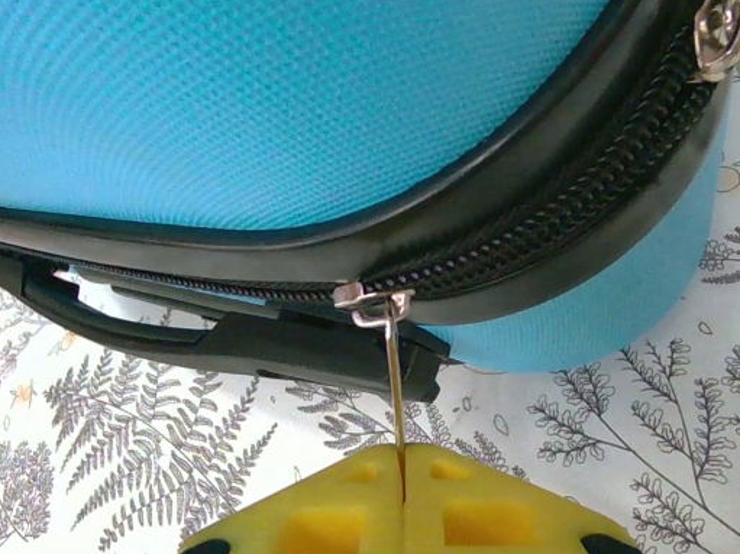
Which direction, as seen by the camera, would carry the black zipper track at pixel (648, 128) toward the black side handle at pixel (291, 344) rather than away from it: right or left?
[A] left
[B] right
[A]
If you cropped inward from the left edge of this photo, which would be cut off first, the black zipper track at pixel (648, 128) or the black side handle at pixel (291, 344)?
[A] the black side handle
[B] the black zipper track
[A]
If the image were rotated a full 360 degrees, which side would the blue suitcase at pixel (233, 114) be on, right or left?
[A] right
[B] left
[B]
